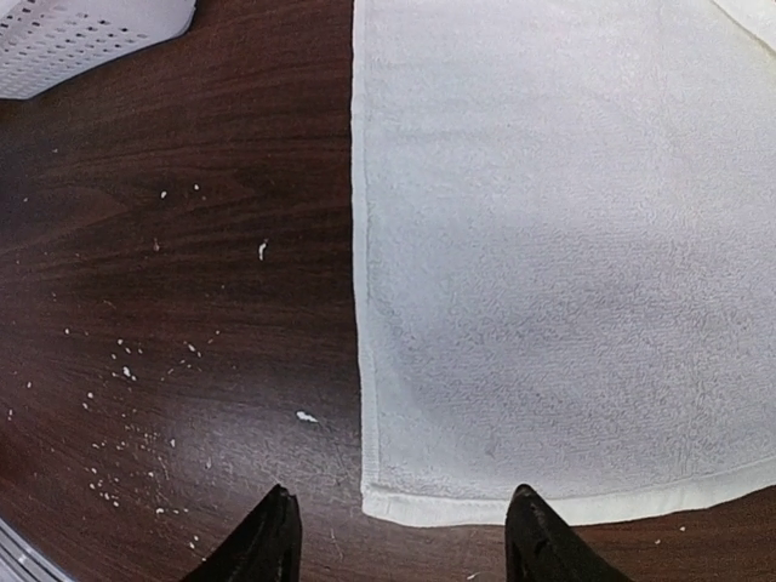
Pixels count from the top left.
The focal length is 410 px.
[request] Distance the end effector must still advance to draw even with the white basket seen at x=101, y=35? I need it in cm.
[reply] ~12.3 centimetres
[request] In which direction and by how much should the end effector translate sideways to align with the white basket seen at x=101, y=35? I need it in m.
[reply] 0.153 metres left
